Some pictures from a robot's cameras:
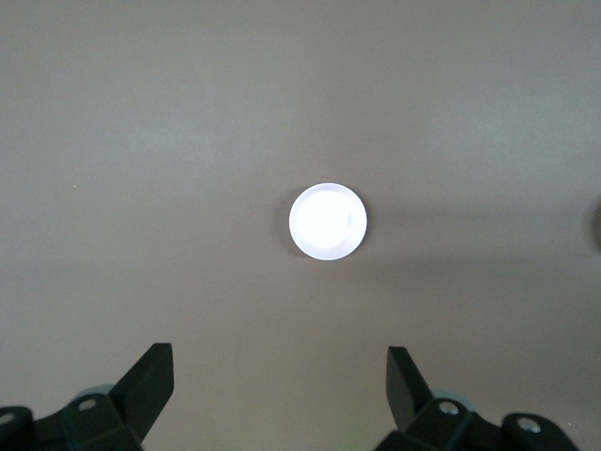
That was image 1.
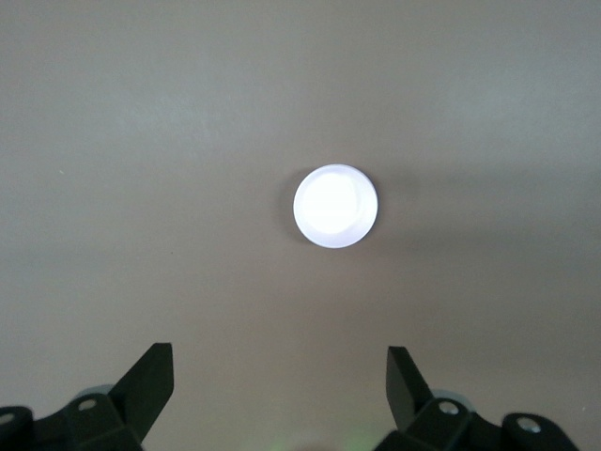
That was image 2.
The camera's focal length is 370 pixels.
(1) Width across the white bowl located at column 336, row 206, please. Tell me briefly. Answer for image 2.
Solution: Just about 12.8 centimeters.
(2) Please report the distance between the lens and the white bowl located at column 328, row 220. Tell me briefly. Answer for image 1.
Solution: That's 60.0 centimeters.
